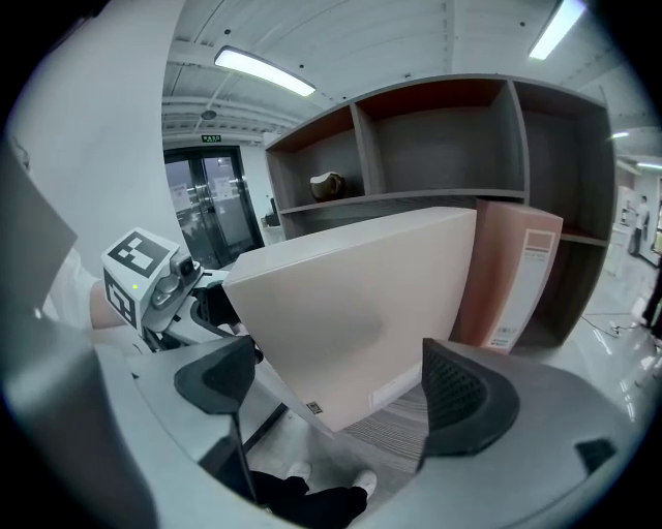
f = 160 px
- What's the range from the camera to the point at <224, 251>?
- The depth is 111.7 in.
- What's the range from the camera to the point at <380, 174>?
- The depth is 14.3 in.
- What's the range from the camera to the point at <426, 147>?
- The depth is 12.0 in.
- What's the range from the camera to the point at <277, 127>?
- The depth is 106.0 in.
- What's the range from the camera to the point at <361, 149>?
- The depth is 11.1 in.
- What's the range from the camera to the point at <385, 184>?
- The depth is 16.0 in.
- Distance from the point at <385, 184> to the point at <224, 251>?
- approx 133.4 in
